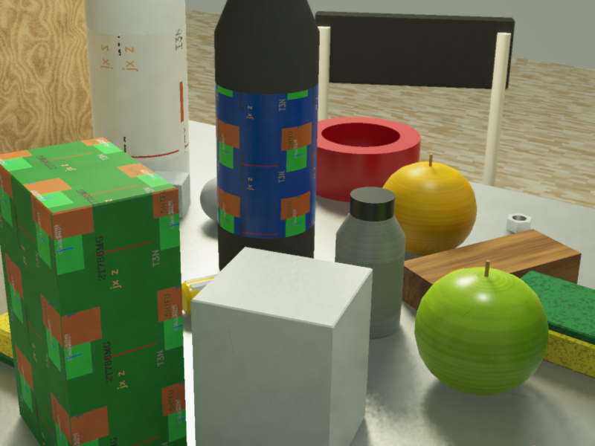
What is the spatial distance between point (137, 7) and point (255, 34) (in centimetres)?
19.2

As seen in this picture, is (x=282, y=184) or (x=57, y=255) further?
(x=282, y=184)

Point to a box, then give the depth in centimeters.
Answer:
[281, 351], 48.7 centimeters

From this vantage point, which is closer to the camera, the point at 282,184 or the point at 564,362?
the point at 564,362

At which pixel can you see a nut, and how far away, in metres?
(518, 223), 0.823 metres

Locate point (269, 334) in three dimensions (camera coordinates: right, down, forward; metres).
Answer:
(-0.014, 0.057, 0.486)

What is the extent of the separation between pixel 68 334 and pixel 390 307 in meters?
0.259

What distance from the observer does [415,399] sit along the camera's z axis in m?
0.589

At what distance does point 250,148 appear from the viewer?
0.684 meters

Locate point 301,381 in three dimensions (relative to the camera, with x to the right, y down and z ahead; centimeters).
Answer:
(0.2, 8.1, 48.9)

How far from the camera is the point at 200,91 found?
15.155 feet

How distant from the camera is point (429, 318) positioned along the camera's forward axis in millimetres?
574

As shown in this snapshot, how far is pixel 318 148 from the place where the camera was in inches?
34.75

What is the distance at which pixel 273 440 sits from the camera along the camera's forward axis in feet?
1.673

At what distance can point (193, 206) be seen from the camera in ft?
2.860

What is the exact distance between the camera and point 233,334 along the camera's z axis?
0.494 meters

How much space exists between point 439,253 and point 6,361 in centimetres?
31.9

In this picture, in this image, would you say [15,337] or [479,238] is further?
[479,238]

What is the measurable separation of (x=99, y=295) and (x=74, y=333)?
0.071 ft
